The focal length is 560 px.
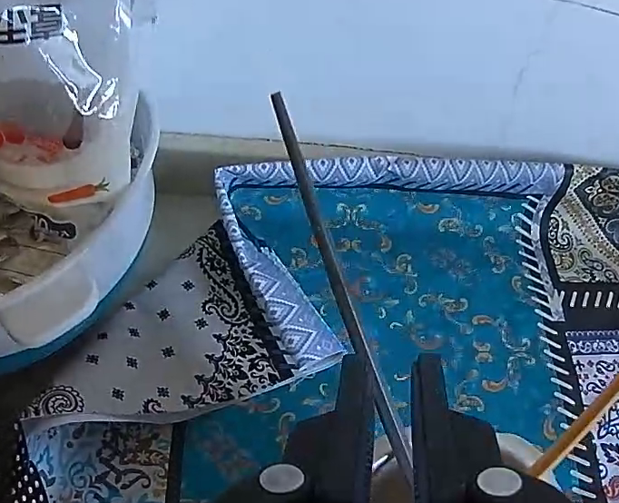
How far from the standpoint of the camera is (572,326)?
12.99 inches

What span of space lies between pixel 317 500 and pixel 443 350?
25.1cm

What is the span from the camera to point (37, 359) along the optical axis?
24.0 cm

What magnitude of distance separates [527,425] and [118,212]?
241 mm

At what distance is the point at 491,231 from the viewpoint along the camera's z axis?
1.235 feet

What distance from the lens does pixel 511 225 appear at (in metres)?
0.377

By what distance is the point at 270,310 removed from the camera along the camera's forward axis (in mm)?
285

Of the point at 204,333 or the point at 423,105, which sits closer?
the point at 204,333

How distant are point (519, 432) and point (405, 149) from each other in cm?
19.2

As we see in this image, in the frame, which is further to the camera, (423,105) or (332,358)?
(423,105)

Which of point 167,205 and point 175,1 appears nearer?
point 175,1

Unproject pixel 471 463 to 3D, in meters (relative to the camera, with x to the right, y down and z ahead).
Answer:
(0.025, 0.034, 0.082)

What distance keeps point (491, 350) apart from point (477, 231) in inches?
3.71

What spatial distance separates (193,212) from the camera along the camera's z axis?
0.359m

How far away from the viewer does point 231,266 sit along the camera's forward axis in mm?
337

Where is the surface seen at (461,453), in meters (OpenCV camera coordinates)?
(0.024, 0.033, 0.084)

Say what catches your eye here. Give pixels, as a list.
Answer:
- grey chopstick [339, 283]

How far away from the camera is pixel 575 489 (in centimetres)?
26.0
